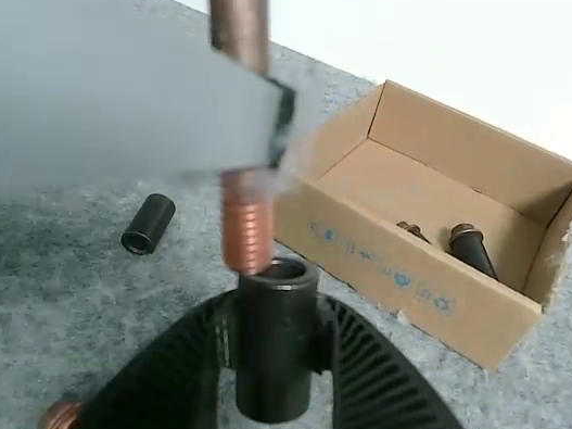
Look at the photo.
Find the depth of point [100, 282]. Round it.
0.24m
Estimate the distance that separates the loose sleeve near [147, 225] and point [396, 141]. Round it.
0.20m
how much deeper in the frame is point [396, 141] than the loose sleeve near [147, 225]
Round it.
0.11m
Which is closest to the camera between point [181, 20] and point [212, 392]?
point [212, 392]
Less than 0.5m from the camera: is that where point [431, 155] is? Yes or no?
yes
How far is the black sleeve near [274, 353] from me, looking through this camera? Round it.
0.11m
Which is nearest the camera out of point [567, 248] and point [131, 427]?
point [131, 427]
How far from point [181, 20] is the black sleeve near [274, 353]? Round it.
0.46m
